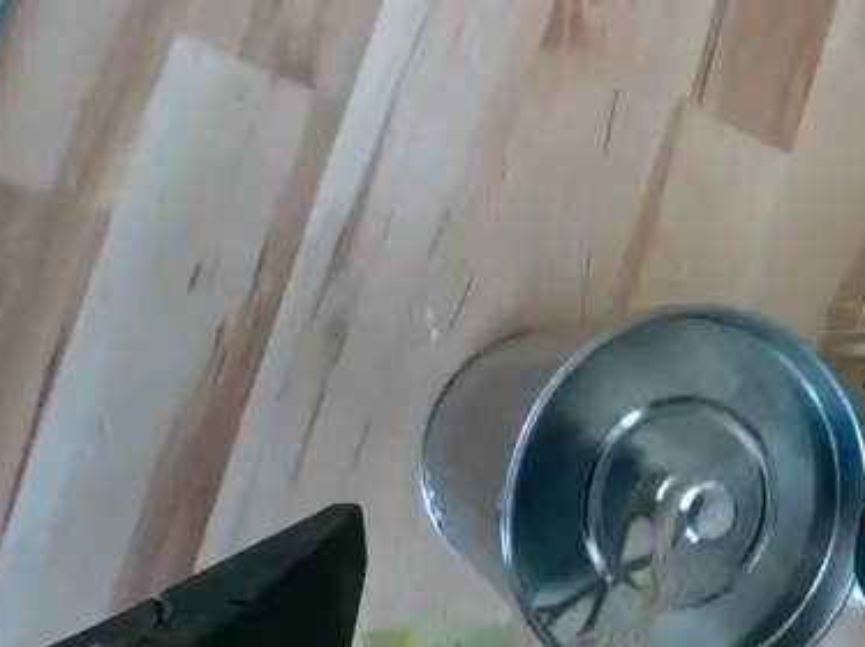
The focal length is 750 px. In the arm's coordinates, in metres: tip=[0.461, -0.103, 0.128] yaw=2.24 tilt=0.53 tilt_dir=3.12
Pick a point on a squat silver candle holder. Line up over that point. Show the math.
Squat silver candle holder: pixel (651, 525)
Going straight down, the gripper lands at: (550, 536)
Gap right in the image ≈ 0.020 m
Gap up in the image ≈ 0.002 m
Image right, in the arm's axes = (cos(yaw), sin(yaw)) = (cos(2.24), sin(2.24)) = (-0.620, 0.784)
Image up, in the arm's axes = (-sin(yaw), cos(yaw)) = (-0.784, -0.620)
Move = gap right * image right + gap up * image up = 0.020 * (-0.620, 0.784) + 0.002 * (-0.784, -0.620) = (-0.014, 0.014) m
New position = tip + move = (0.461, -0.103) + (-0.014, 0.014) = (0.447, -0.089) m
Length of the move = sqrt((-0.014)^2 + 0.014^2) = 0.01980 m
Lined up to begin with (within 0.02 m)? 0.01980 < 0.02, so yes
